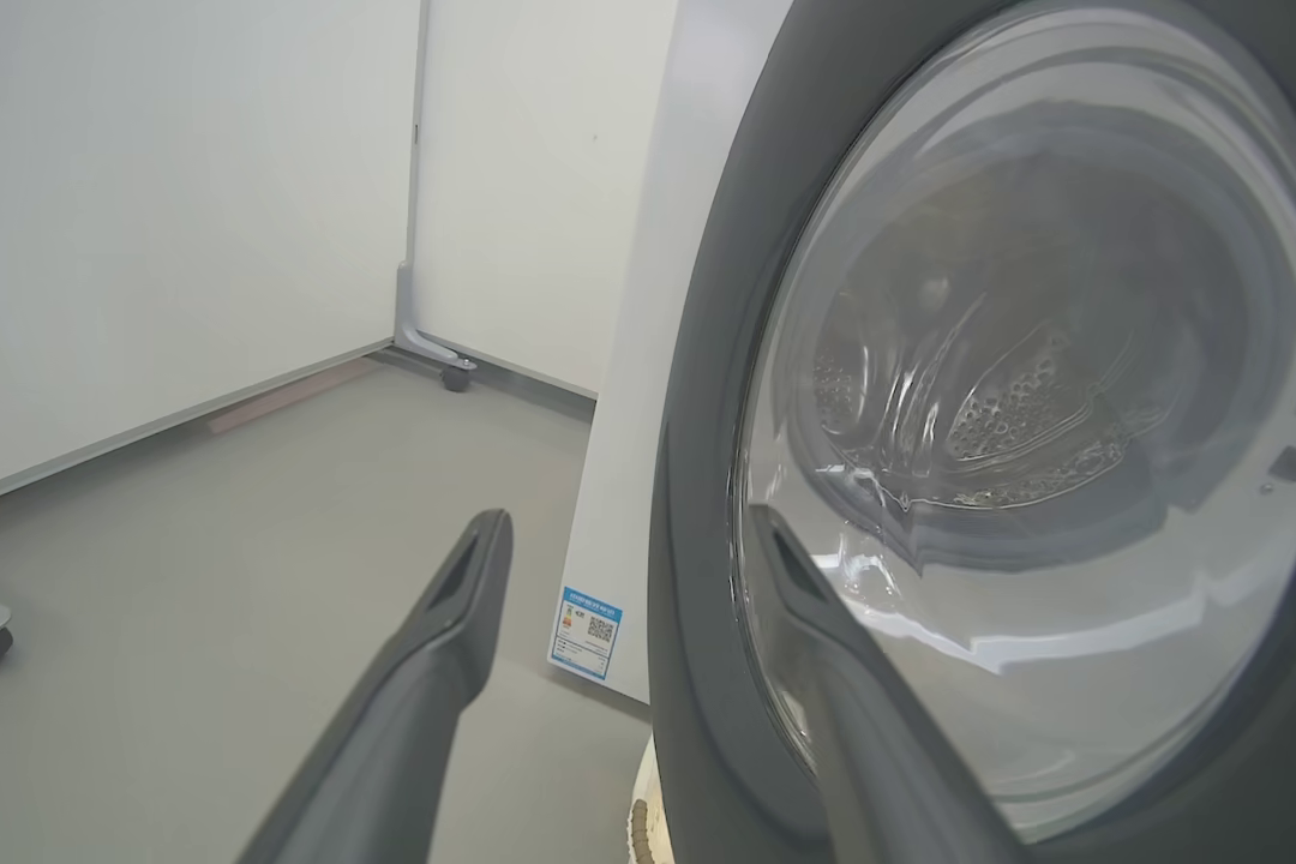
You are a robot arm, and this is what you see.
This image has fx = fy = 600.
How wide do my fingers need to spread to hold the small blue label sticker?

5.9 cm

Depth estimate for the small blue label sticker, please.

57.4 cm

